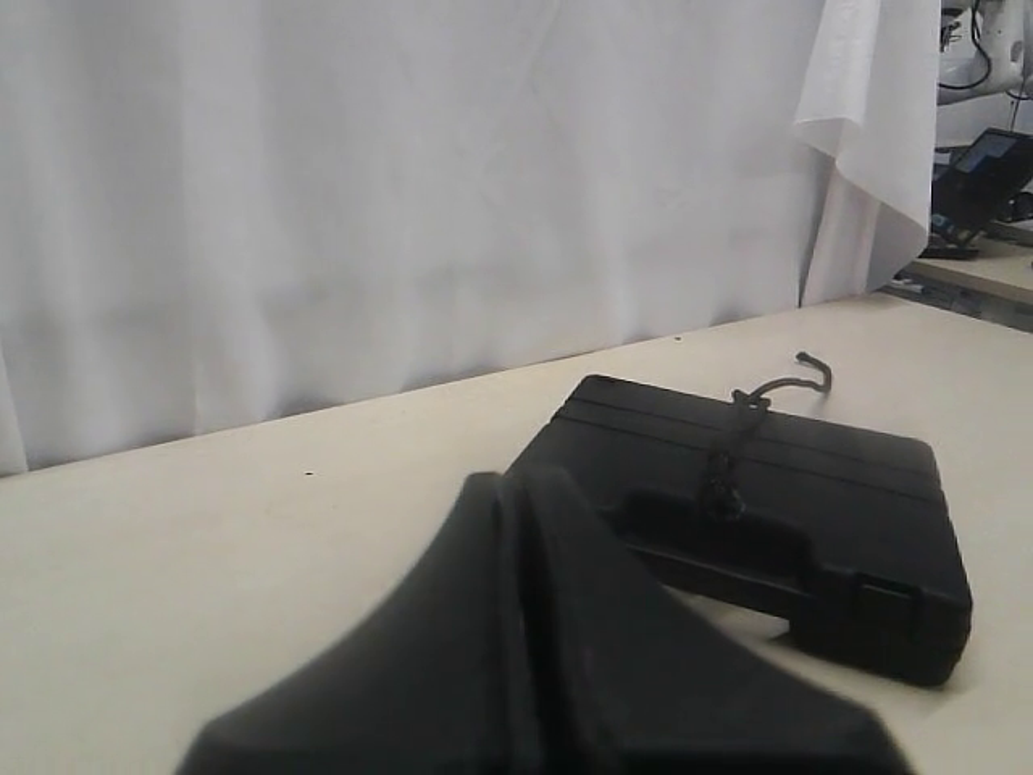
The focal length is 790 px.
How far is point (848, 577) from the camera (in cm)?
43.1
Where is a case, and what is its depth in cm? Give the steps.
Location: (809, 501)
Endpoints: (527, 446), (965, 577)
Size in the image = √((965 − 527)² + (577 − 446)²) = 457 px
Real size ≈ 26.8 cm
Distance from the camera = focal length × real size / size in the image = 790 × 26.8 / 457 = 46.3 cm
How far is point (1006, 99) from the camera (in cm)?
186.4
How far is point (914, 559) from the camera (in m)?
0.445
